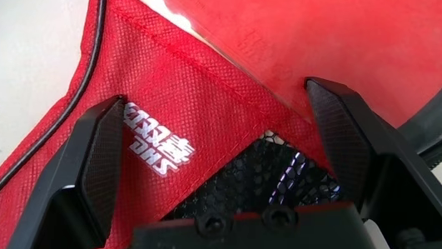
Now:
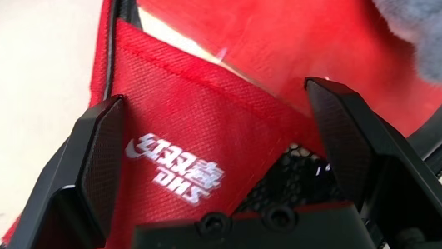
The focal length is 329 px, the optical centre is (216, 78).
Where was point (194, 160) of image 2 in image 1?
[168, 134]
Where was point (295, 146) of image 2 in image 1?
[271, 133]
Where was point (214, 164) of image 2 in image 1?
[186, 141]
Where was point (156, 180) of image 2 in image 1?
[130, 148]
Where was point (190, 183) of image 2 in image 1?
[161, 155]
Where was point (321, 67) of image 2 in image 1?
[312, 60]
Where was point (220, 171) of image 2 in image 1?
[191, 148]
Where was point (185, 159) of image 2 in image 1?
[160, 132]
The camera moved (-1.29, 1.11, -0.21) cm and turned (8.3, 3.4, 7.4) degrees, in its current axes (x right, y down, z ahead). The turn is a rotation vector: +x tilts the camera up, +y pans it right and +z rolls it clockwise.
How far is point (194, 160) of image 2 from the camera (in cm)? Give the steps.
In image 1: (168, 134)
Lens distortion: small
Corrected for the turn = (168, 134) rotated by (-8.3, -3.4, -7.4) degrees = (157, 193)
Parallax in x = 157 - 194 = -37 px
Pixels from centre = 157 - 216 = -59 px
Depth = (focal length * move right - pixels from centre * move ahead) / parallax = (329 * (-1.29) - (-59) * (-0.21)) / (-37) = (-424.41 - 12.39) / (-37) = -436.8 / (-37) = 11.8 cm
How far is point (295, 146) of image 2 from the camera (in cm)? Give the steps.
In image 1: (271, 133)
Lens distortion: small
Corrected for the turn = (271, 133) rotated by (-8.3, -3.4, -7.4) degrees = (263, 176)
Parallax in x = 263 - 295 = -32 px
Pixels from centre = 263 - 216 = 47 px
Depth = (focal length * move right - pixels from centre * move ahead) / parallax = (329 * (-1.29) - 47 * (-0.21)) / (-32) = (-424.41 - (-9.87)) / (-32) = -414.54 / (-32) = 13.0 cm
